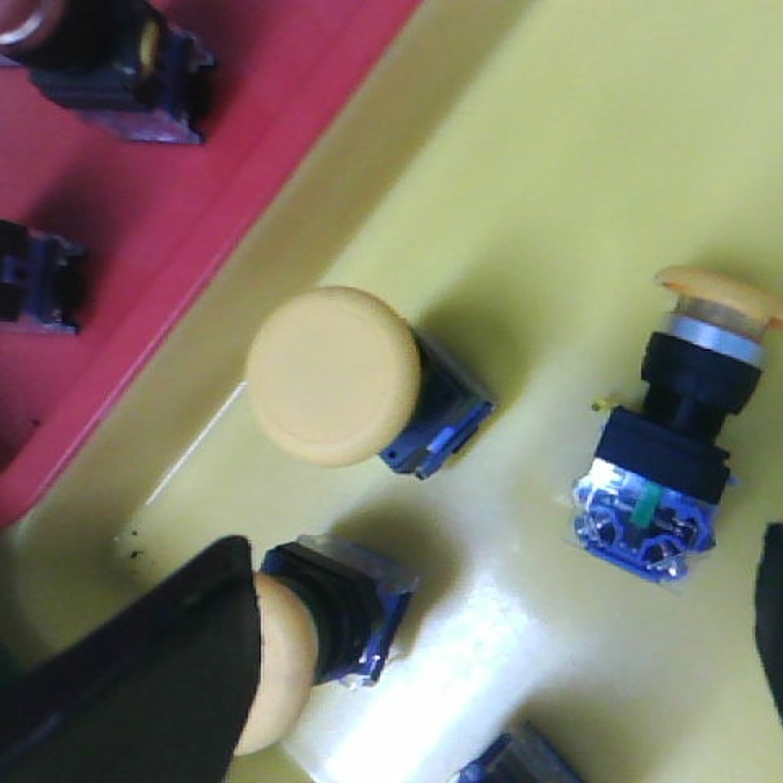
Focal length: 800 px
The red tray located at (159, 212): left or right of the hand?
left
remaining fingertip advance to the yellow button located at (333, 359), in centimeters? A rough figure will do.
6 cm
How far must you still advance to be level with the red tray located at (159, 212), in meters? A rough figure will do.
0.17 m
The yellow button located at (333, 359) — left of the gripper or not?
yes
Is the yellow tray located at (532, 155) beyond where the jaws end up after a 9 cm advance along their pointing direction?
yes
